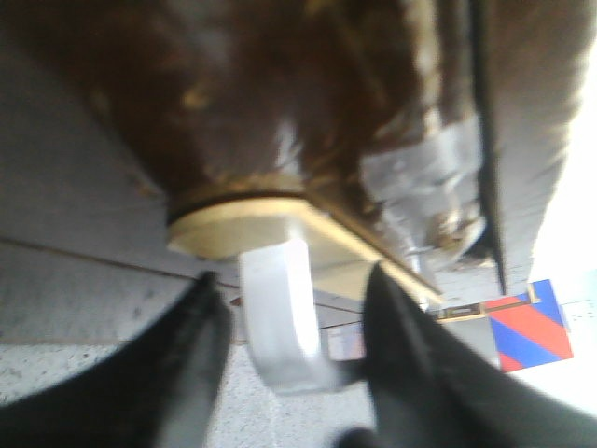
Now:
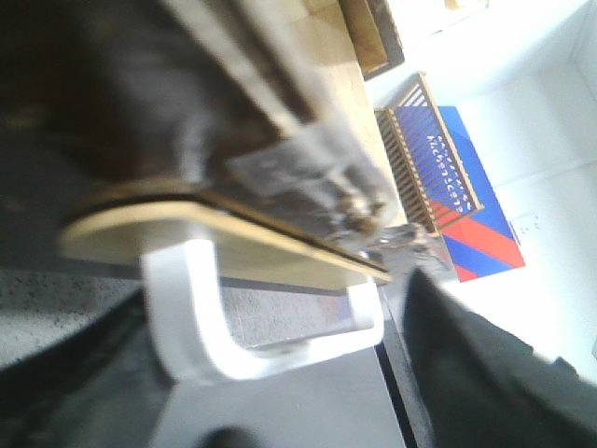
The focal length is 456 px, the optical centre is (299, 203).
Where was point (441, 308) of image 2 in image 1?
on the gripper
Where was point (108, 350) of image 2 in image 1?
on the gripper
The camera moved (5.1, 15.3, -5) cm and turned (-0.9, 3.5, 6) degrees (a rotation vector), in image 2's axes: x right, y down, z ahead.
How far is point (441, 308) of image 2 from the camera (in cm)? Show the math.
Same point in image 1: it moves with the camera, so can't triangulate
Depth ≈ 10.5 cm
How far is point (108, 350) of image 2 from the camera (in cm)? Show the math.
Same point in image 1: it moves with the camera, so can't triangulate
Depth ≈ 8.1 cm
